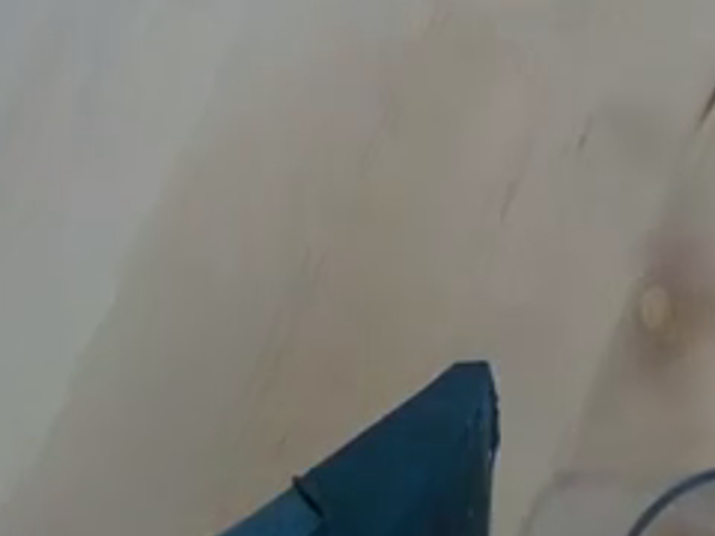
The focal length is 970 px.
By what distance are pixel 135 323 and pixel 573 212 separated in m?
0.134

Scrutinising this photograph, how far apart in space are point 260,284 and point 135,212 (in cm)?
4.0

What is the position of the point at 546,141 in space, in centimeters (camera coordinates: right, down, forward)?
(6.1, -4.1, 30.5)

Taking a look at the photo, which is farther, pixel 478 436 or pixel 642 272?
pixel 642 272

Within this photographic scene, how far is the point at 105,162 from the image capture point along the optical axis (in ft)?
0.960

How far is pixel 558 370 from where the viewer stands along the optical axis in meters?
0.297

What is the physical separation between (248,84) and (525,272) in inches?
3.97

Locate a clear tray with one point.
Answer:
[692,504]

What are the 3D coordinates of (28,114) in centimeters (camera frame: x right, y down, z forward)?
(-8.9, -4.3, 29.2)

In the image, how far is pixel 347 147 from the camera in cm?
29.9

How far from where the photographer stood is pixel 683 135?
0.310 meters

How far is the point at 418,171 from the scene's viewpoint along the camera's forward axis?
0.985 feet

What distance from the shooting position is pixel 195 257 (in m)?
0.292

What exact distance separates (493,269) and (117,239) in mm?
109

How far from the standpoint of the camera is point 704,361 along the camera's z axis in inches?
11.89

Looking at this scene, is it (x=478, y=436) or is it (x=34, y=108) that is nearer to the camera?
(x=478, y=436)

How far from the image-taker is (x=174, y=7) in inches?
11.78
